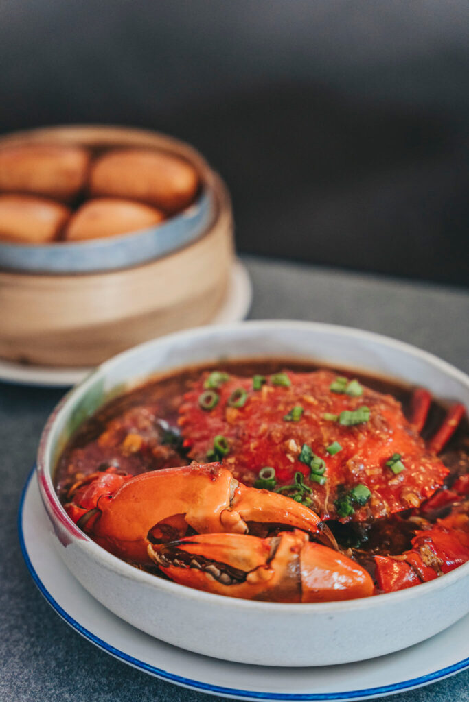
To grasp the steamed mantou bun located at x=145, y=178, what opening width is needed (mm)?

about 38 mm

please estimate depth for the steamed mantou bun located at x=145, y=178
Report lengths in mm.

about 729 mm

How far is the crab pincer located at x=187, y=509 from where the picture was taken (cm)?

about 44.0 cm

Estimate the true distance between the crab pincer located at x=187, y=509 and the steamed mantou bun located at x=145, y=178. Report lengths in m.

about 0.353 m

